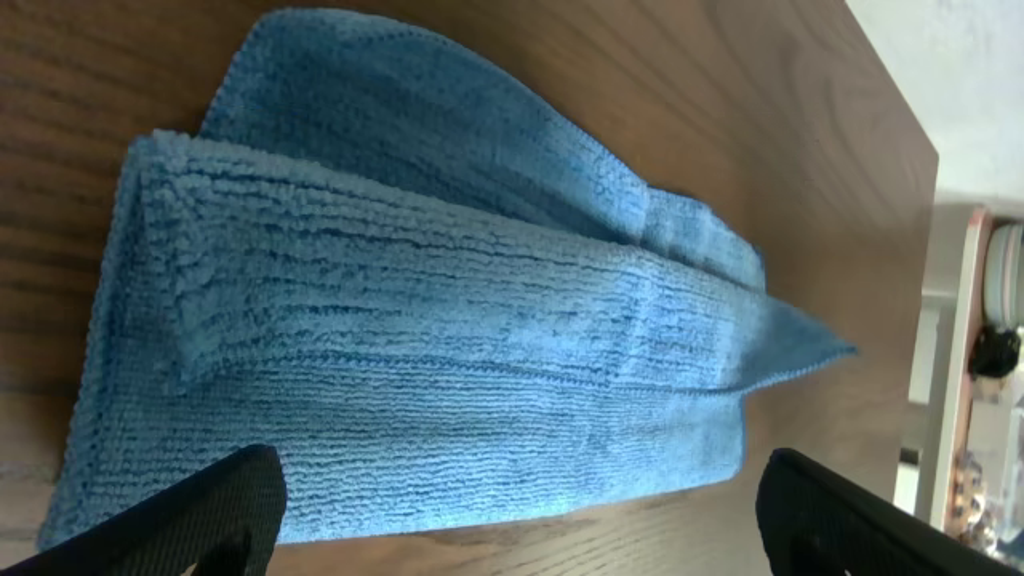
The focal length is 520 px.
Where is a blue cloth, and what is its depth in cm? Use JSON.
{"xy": [488, 349], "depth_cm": 15.6}
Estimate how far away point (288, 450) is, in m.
0.120
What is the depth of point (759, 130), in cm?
30.7
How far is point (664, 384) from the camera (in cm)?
22.4
